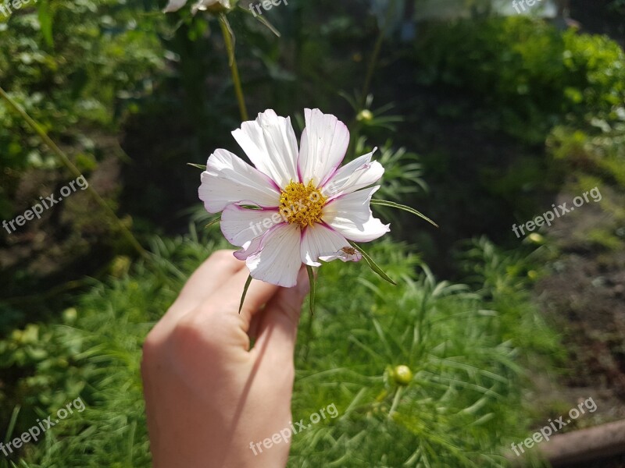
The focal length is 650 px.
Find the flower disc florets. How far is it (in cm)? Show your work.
Position in the image: (301, 203)
Opposite edges: (282, 192), (322, 216)
Apparent size = √((322 − 282)² + (216 − 192)²) = 47 px
Real size ≈ 1.7 cm
Distance = focal length × real size ÷ apparent size = 650 × 1.7 ÷ 47 = 23.5 cm
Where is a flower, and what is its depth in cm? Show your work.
Position in the image: (292, 195)
Opposite edges: (201, 179), (387, 225)
Apparent size = √((387 − 201)² + (225 − 179)²) = 192 px
Real size ≈ 6.7 cm
Distance = focal length × real size ÷ apparent size = 650 × 6.7 ÷ 192 = 22.7 cm
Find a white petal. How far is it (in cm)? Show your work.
Position in the image: (270, 146)
Opposite edges: (255, 121), (294, 180)
Apparent size = √((294 − 255)² + (180 − 121)²) = 71 px
Real size ≈ 2.5 cm
Distance = focal length × real size ÷ apparent size = 650 × 2.5 ÷ 71 = 22.9 cm
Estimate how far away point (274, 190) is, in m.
0.235
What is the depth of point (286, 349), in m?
0.278
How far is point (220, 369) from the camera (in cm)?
25.3
